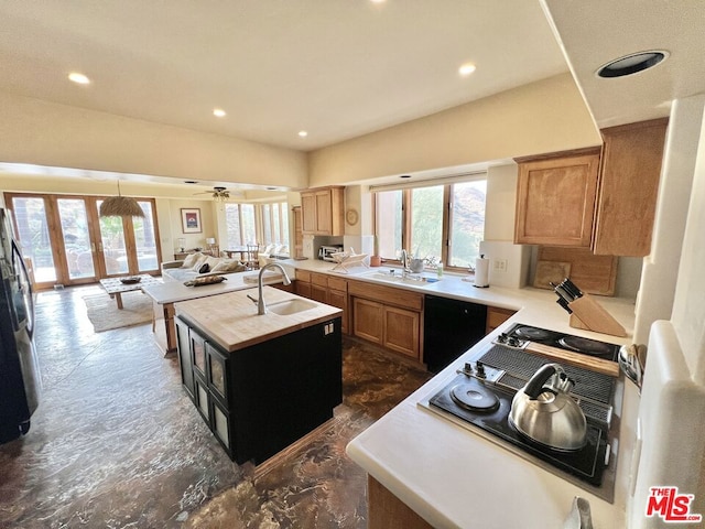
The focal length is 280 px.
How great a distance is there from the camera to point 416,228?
374 centimetres

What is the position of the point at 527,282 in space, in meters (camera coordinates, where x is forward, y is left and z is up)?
(2.72, -1.67, -0.17)

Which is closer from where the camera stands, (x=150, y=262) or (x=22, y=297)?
(x=22, y=297)

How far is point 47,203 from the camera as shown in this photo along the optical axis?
20.9 ft

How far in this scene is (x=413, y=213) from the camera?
12.4 feet

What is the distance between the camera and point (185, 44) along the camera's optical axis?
1.70 metres

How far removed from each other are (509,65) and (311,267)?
3.08m

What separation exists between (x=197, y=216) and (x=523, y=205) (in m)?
9.18

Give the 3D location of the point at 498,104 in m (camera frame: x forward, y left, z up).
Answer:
(2.38, -1.22, 1.34)

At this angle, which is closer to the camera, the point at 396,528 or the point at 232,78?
the point at 396,528

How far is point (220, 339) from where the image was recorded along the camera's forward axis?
1682 millimetres

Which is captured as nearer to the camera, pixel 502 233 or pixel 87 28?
pixel 87 28

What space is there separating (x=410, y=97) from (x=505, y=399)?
2.39 m

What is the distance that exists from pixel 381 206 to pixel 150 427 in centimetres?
342

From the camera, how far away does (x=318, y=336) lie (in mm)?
2043

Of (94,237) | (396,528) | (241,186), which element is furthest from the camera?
(94,237)

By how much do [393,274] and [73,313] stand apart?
5.57m

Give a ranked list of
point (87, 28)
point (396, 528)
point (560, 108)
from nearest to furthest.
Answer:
point (396, 528) → point (87, 28) → point (560, 108)

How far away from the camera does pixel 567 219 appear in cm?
207

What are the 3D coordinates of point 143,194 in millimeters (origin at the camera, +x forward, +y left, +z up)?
(7332, 5382, 1804)

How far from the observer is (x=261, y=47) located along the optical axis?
173 cm

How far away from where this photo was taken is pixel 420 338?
9.33 ft

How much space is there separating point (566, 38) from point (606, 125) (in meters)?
1.05
